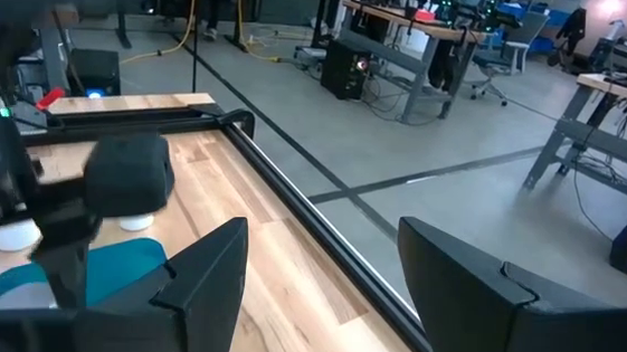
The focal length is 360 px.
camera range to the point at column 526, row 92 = 199.7 in
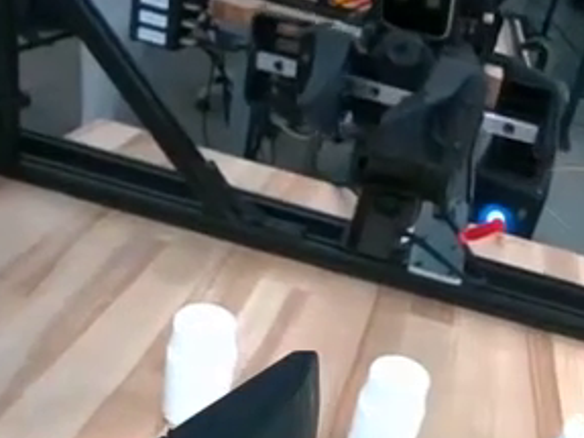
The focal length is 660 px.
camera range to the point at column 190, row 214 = 25.1 in
